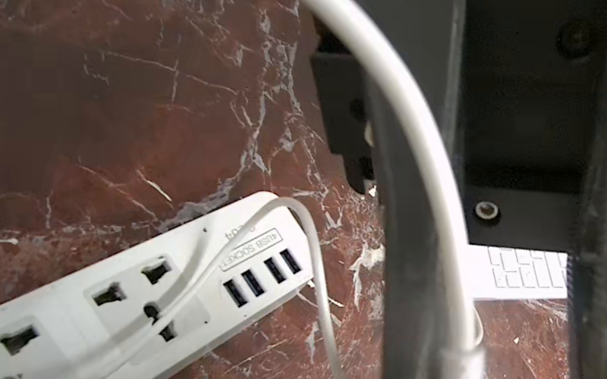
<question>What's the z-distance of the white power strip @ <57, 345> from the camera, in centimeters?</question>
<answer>It's 21.8 cm away.</answer>
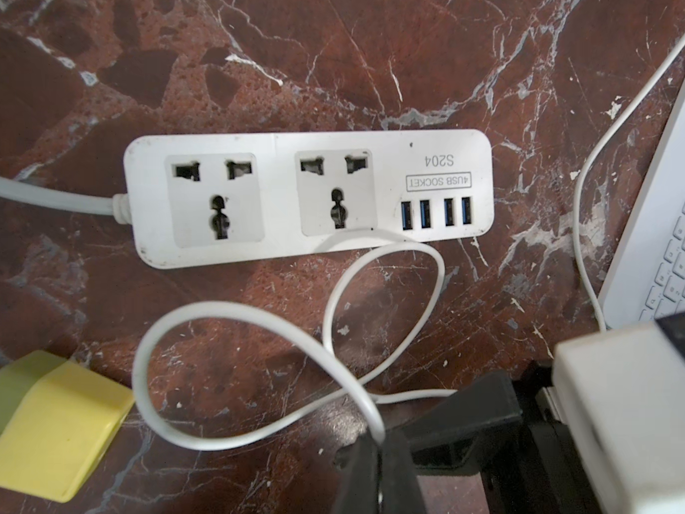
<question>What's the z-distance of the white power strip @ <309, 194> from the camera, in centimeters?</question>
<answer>It's 14.8 cm away.</answer>
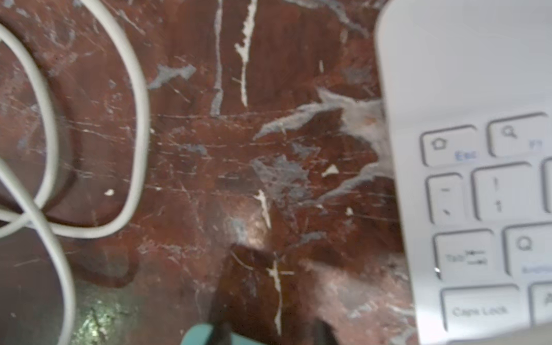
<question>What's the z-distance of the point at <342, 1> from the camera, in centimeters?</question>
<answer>It's 9.3 cm away.</answer>
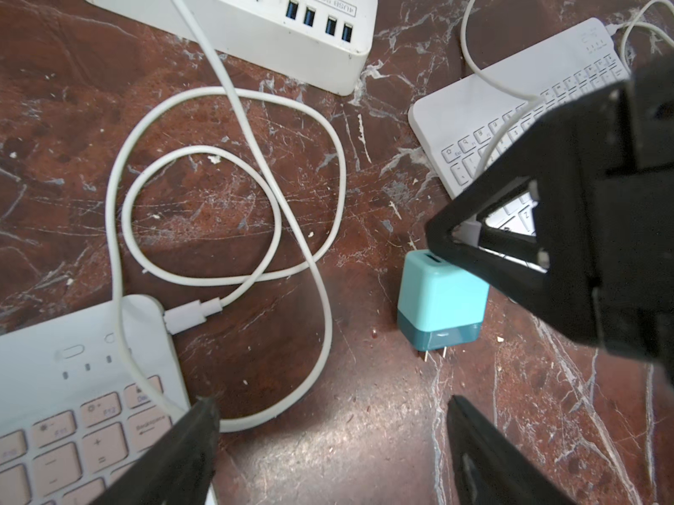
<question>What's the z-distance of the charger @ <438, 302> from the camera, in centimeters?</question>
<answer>It's 14.2 cm away.</answer>
